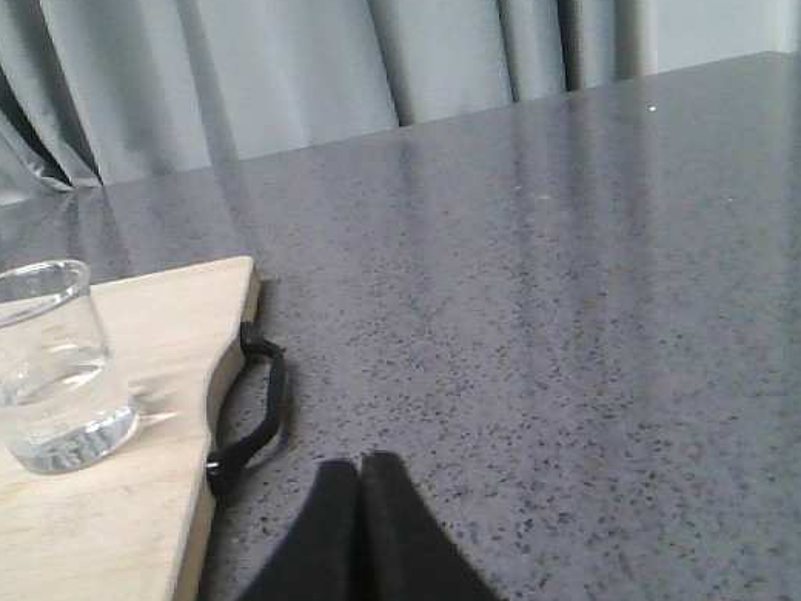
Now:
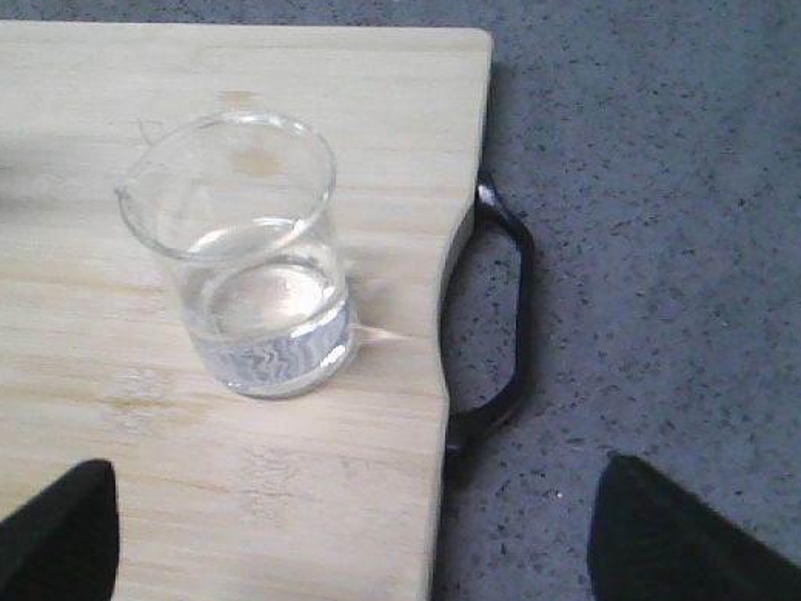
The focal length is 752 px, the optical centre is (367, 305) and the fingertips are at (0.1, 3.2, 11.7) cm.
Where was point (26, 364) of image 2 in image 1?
out of view
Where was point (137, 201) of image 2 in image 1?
out of view
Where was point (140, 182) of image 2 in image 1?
out of view
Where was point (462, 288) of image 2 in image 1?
[238, 398]
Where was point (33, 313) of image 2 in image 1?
out of view
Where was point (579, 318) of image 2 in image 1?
[323, 392]
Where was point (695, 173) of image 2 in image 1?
[402, 303]
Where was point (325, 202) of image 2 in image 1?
[82, 287]
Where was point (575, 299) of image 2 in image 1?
[320, 383]
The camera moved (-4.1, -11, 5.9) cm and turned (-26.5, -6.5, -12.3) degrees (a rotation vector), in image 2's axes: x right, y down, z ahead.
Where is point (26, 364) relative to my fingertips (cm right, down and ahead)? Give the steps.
Same point in image 1: out of view, so can't triangulate
Depth by eye ≈ 21.7 cm
Right of the camera = (x - centre x) · depth / focal length = (26 - 367) · 21.7 / 752 = -9.8 cm
Down from the camera = (y - centre y) · depth / focal length = (364 - 305) · 21.7 / 752 = 1.7 cm
From the fingertips = (right, down, depth) - fingertips = (-9.8, 1.7, 21.7) - (0.1, 3.2, 11.7) = (-9.9, -1.5, 10.0) cm
Between the fingers? no
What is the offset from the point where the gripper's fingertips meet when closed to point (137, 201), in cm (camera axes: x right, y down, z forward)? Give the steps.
Same point in image 1: out of view, so can't triangulate
Depth by eye ≈ 17.3 cm
Right of the camera = (x - centre x) · depth / focal length = (137 - 367) · 17.3 / 752 = -5.3 cm
Down from the camera = (y - centre y) · depth / focal length = (201 - 305) · 17.3 / 752 = -2.4 cm
From the fingertips = (right, down, depth) - fingertips = (-5.3, -2.4, 17.3) - (0.1, 3.2, 11.7) = (-5.4, -5.6, 5.6) cm
Between the fingers? no
